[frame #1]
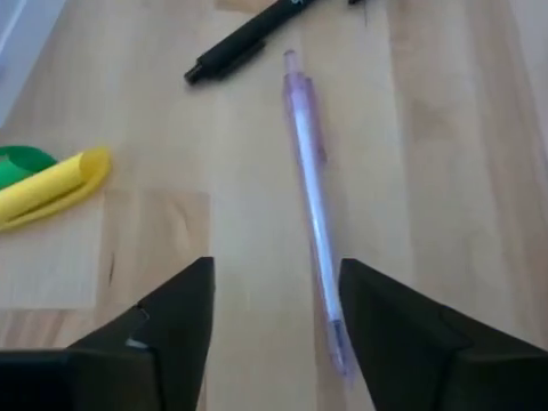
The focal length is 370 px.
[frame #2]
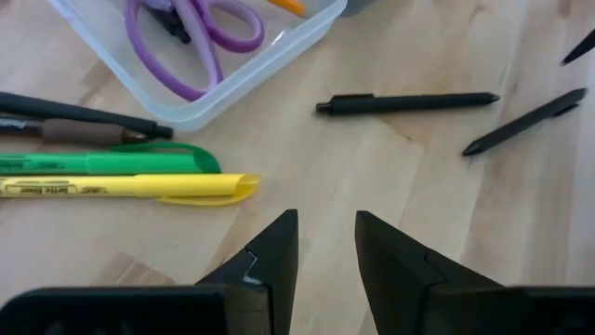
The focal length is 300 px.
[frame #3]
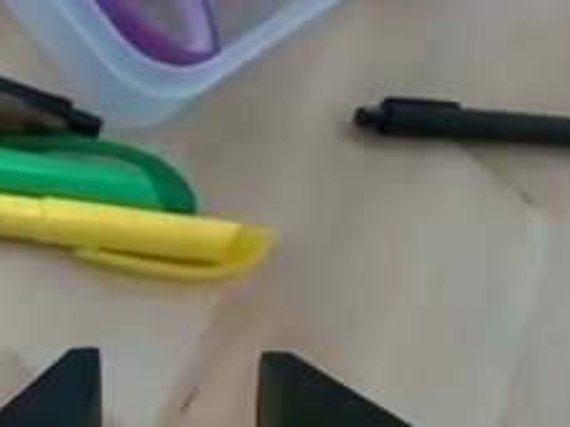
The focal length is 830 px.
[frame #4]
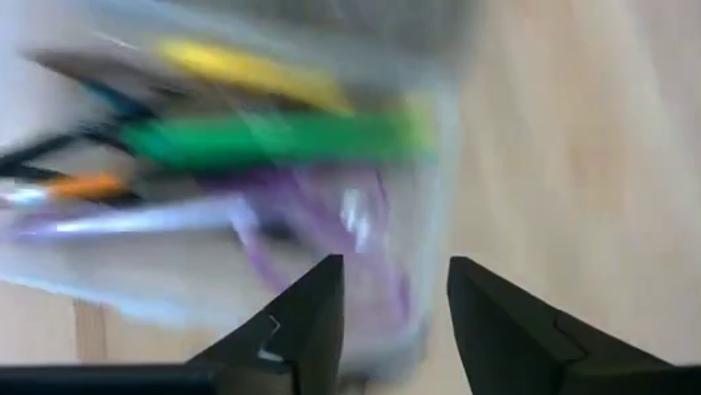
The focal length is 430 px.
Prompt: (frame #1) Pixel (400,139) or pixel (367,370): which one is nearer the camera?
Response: pixel (367,370)

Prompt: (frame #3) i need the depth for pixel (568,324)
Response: 0.285 metres

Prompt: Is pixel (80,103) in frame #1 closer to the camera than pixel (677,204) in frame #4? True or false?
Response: true

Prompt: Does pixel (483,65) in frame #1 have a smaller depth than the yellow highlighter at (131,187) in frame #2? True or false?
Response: false

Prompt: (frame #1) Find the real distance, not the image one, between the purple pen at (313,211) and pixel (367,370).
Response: 0.088 metres

